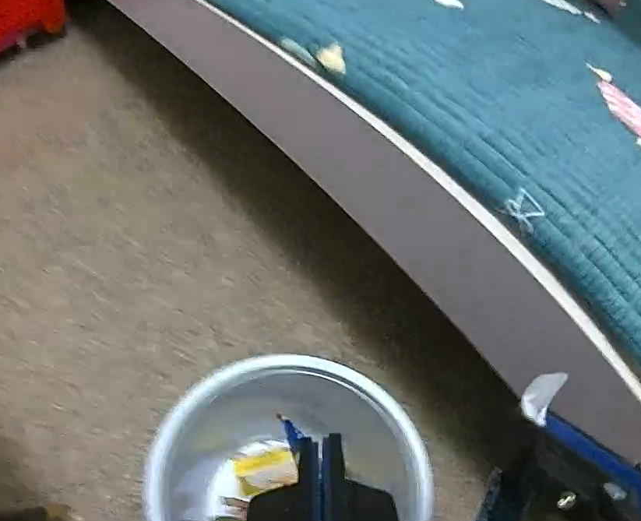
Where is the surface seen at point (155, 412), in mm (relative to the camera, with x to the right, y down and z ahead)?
(-236, 211, 628)

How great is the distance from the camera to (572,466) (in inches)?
4.12

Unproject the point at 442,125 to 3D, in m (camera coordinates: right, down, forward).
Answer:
(0.101, -0.114, 0.380)

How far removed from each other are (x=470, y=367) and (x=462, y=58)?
47.8 cm

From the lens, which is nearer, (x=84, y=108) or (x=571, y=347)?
(x=571, y=347)

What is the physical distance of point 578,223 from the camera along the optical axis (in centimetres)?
33.1

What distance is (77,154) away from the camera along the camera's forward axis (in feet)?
2.896

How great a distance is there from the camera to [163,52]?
109.9 cm

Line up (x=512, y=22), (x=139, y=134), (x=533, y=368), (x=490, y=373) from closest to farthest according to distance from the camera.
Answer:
(x=533, y=368) → (x=512, y=22) → (x=490, y=373) → (x=139, y=134)

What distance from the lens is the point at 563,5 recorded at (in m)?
0.626

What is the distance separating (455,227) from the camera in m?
0.389

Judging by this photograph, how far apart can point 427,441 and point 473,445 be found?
7.5cm

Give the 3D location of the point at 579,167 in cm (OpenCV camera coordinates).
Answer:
(22.3, -8.7, 36.8)

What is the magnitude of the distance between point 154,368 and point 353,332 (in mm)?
308

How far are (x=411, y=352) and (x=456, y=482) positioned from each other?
0.697ft

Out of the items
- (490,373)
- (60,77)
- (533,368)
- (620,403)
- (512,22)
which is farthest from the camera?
(60,77)

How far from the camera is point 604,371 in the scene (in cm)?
31.4

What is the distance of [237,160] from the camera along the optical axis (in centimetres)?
90.5

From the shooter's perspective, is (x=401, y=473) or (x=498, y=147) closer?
(x=498, y=147)

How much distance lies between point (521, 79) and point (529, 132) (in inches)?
3.79

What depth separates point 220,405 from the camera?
43.1cm

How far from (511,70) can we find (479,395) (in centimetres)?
48.5

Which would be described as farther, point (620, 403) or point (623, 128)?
point (623, 128)
